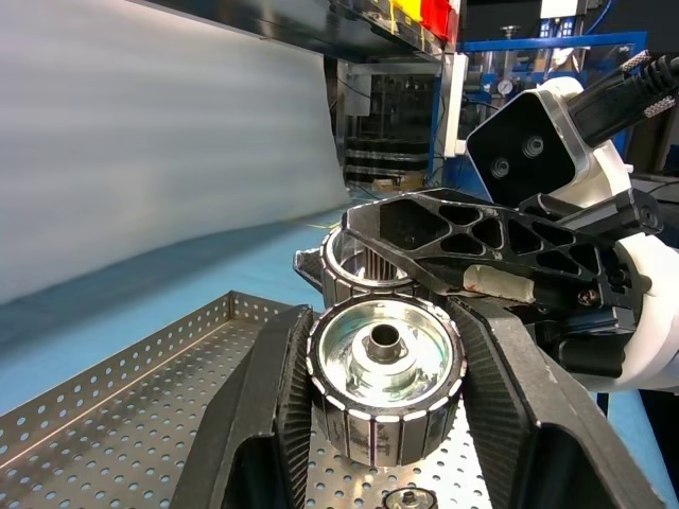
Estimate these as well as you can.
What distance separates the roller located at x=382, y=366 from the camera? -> roughly 81 millimeters
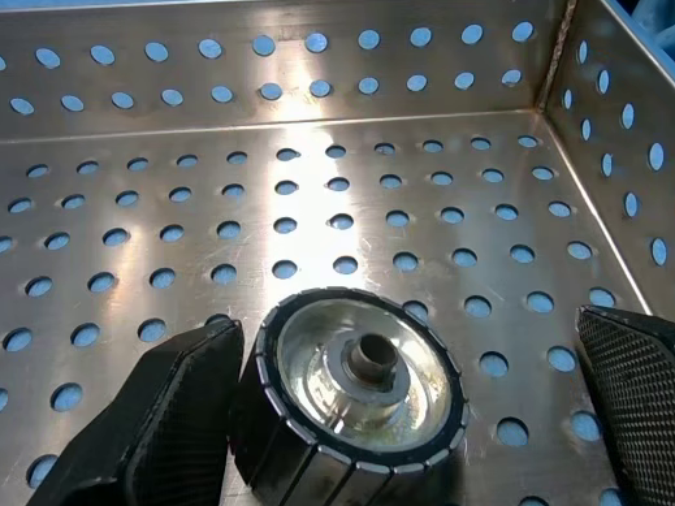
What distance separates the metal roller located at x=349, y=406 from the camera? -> roughly 83 millimeters
